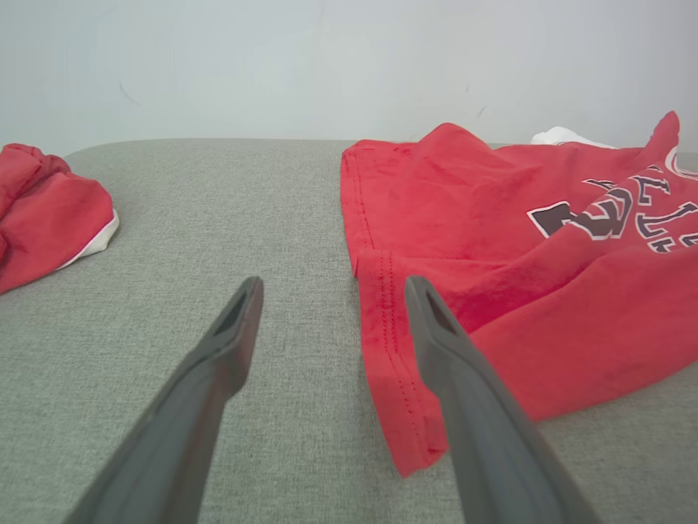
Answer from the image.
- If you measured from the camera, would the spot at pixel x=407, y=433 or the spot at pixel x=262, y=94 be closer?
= spot at pixel x=407, y=433
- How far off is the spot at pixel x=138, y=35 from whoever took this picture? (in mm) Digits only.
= 532
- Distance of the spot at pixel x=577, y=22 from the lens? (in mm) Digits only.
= 552
